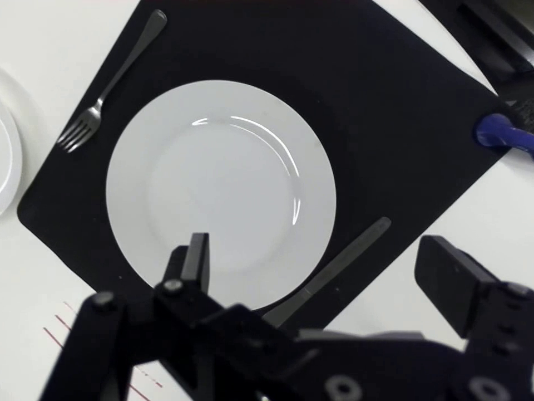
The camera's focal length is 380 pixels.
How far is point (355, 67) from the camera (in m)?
0.36
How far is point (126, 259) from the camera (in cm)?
45.1
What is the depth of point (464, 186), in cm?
36.2
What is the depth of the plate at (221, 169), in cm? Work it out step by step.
Physical size ~ 24.0 cm
Edge pixels: (111, 160), (333, 221)
Size in the image = sqrt((333 - 111)**2 + (221 - 160)**2) = 230 px
Distance = focal length * physical size / size in the image = 380 * 24.0 / 230 = 39.7 cm
